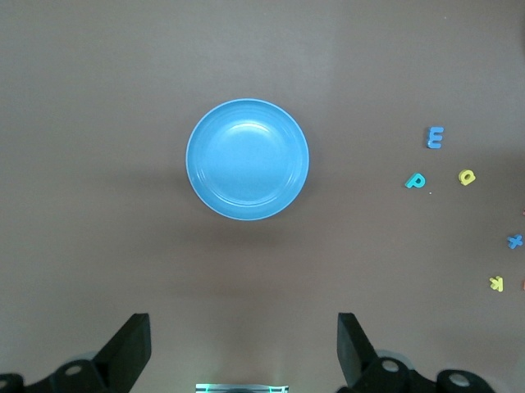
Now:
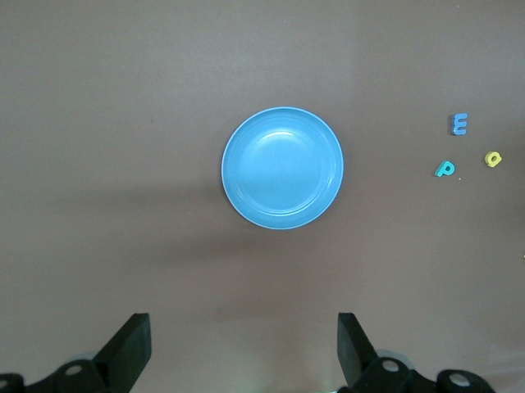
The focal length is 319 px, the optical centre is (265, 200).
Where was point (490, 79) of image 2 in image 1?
[471, 96]
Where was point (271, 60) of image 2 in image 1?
[247, 52]
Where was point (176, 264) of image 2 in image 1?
[136, 240]
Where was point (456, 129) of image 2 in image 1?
[431, 142]
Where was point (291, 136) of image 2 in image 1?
[260, 129]
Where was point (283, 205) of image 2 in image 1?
[246, 197]
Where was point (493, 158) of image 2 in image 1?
[466, 176]
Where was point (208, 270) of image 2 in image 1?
[167, 251]
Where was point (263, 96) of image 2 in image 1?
[236, 86]
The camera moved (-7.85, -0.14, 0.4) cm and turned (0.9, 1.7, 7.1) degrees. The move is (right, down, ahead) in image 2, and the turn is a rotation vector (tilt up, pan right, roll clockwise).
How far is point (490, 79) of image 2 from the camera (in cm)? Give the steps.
In image 1: (471, 96)
Lens distortion: small
Without the rotation = (471, 96) rotated by (-0.9, -1.7, -7.1) degrees = (443, 80)
Shift in x = 443 − 490 = -47 px
Pixels from centre = 443 − 265 = 178 px
Depth = (focal length × move right − pixels from centre × move ahead) / shift = (319 × (-7.85) − 178 × 0.4) / (-47) = (-2504.15 − 71.2) / (-47) = -2575.35 / (-47) = 54.8 cm
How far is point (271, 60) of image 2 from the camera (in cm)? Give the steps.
In image 1: (247, 52)
Lens distortion: small
Without the rotation = (247, 52) rotated by (-0.9, -1.7, -7.1) degrees = (220, 62)
Shift in x = 220 − 271 = -51 px
Pixels from centre = 220 − 265 = -45 px
Depth = (focal length × move right − pixels from centre × move ahead) / shift = (319 × (-7.85) − (-45) × 0.4) / (-51) = (-2504.15 − (-18)) / (-51) = -2486.15 / (-51) = 48.7 cm
